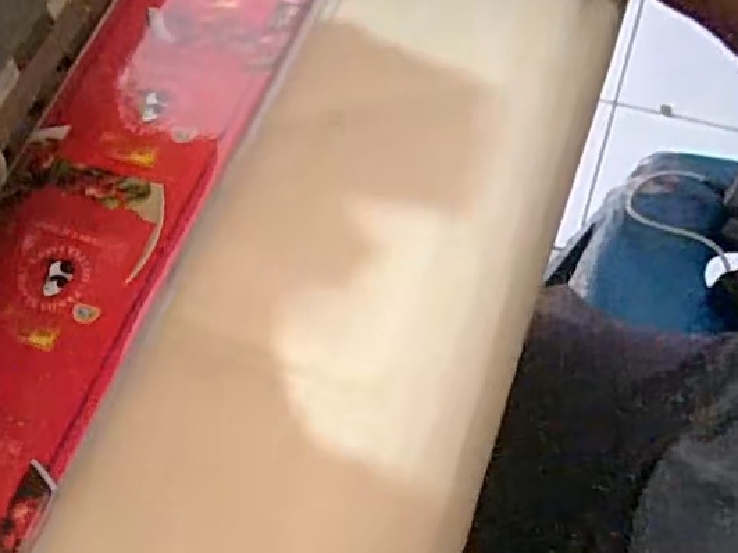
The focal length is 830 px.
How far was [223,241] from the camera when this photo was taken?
15.50 inches

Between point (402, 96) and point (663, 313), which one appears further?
point (663, 313)

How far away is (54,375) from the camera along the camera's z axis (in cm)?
35.3

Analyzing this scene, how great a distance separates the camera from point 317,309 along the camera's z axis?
382mm

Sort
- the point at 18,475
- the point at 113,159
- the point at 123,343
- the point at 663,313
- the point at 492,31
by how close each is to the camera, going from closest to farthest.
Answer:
the point at 18,475 < the point at 123,343 < the point at 113,159 < the point at 492,31 < the point at 663,313

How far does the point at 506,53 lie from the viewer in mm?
456

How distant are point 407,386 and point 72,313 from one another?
15.6cm

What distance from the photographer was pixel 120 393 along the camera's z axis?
351 millimetres

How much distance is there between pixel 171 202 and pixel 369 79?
0.122 metres

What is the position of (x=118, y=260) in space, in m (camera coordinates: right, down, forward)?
(-0.120, -0.008, 0.387)

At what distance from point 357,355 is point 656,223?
0.524 metres

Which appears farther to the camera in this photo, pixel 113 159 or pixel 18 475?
pixel 113 159

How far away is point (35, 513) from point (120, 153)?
18.5cm

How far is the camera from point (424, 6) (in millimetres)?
468

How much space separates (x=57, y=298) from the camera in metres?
0.372

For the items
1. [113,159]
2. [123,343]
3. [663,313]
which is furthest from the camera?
[663,313]

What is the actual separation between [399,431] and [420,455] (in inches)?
0.52

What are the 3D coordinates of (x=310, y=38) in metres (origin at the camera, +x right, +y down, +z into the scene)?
(-0.033, -0.122, 0.447)

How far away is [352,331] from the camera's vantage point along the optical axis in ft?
1.240

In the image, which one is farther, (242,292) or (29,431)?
(242,292)

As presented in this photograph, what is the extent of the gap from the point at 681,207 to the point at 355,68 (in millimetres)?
472

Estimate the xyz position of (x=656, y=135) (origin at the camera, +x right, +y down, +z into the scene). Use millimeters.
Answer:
(471, -227, 1519)

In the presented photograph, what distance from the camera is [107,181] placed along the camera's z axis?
402 millimetres
